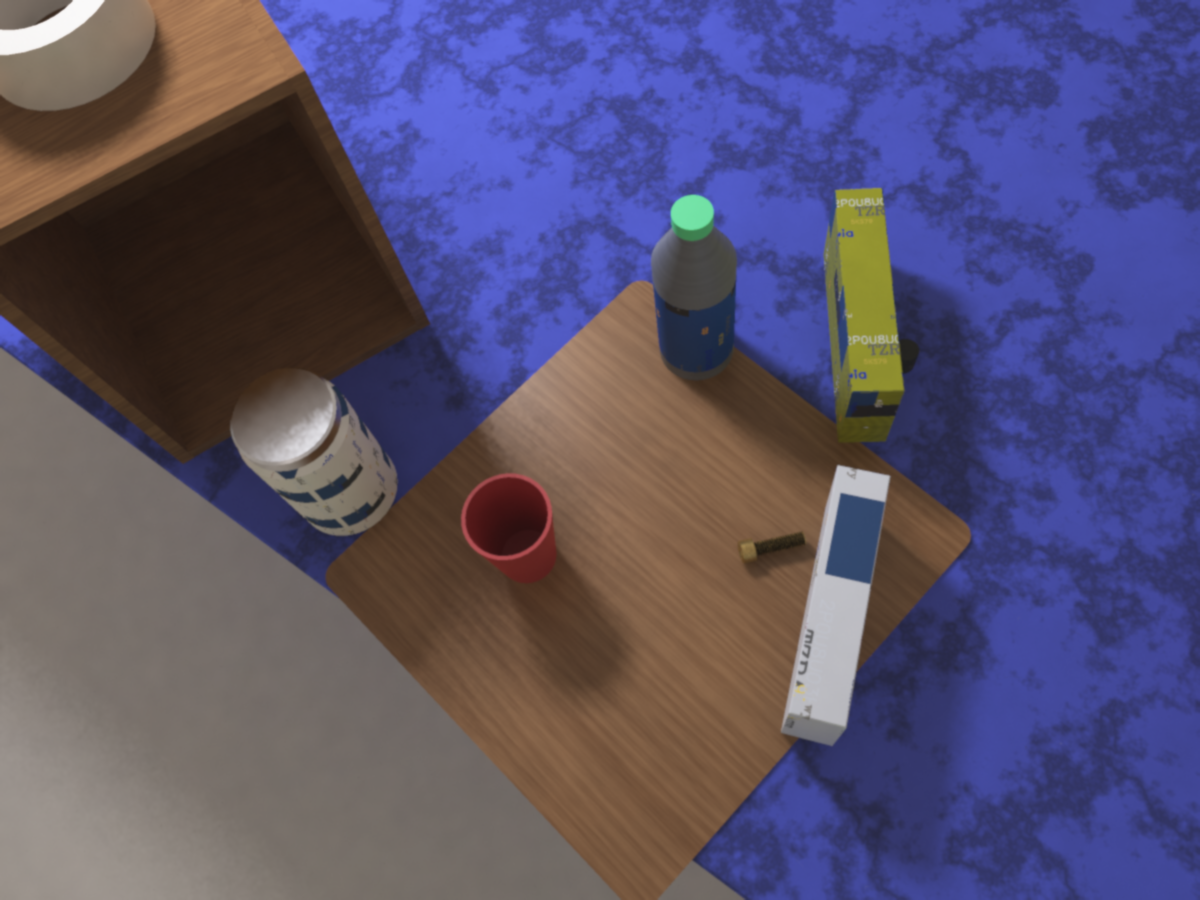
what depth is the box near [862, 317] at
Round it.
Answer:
78 centimetres
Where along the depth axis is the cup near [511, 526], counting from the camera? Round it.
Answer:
82 centimetres
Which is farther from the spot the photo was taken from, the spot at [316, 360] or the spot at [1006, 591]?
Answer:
the spot at [316, 360]
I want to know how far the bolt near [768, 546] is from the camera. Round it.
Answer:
80 centimetres
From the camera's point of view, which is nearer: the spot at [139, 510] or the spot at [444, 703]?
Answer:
the spot at [444, 703]
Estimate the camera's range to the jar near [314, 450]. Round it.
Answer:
72 centimetres
